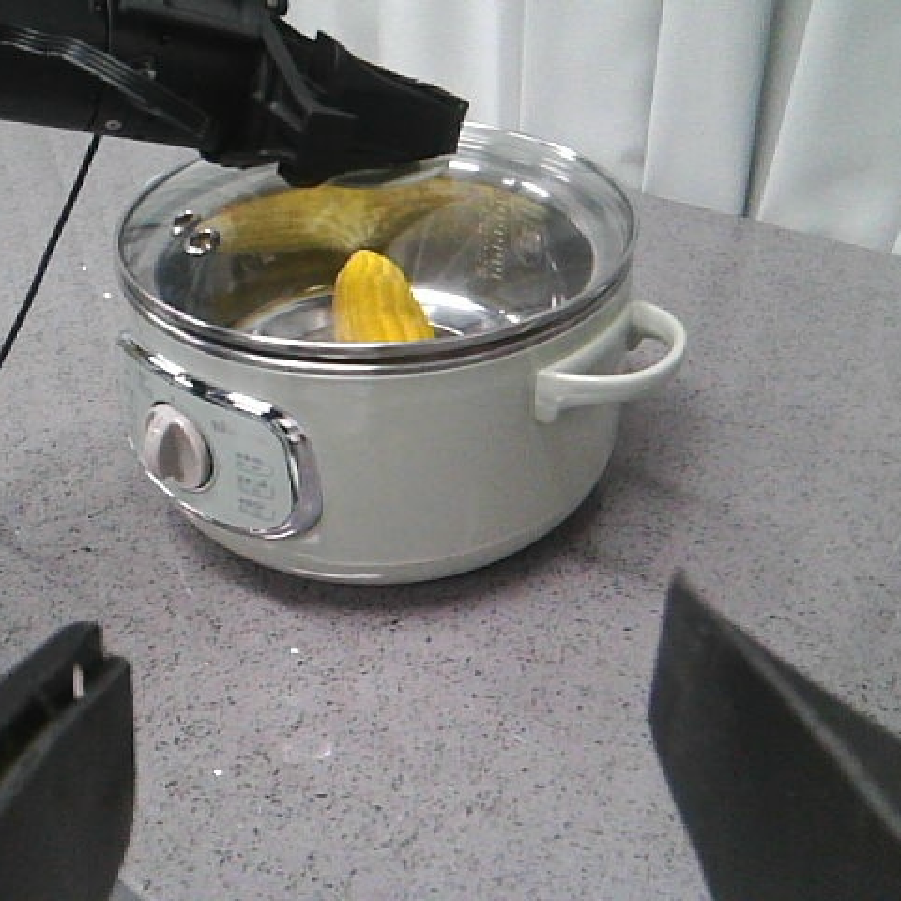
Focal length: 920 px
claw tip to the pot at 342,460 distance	24.6cm
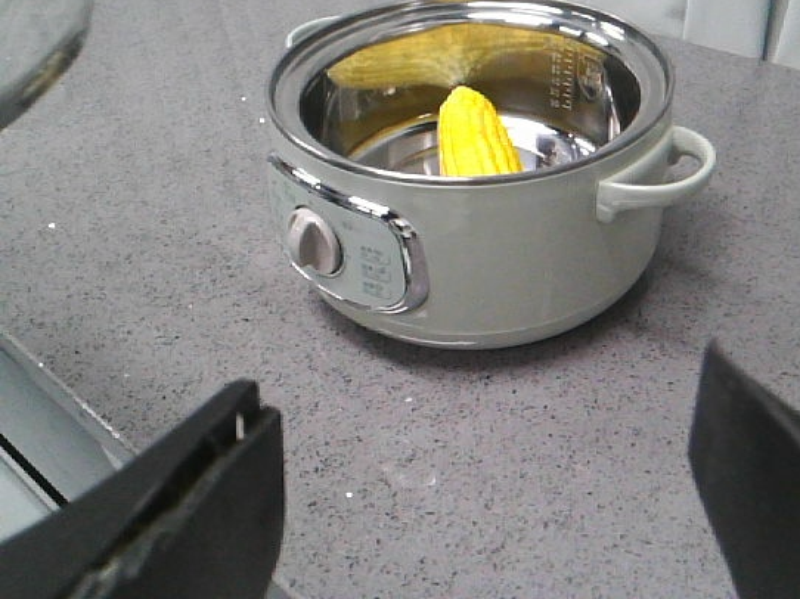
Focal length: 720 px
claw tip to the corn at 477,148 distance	33.1cm
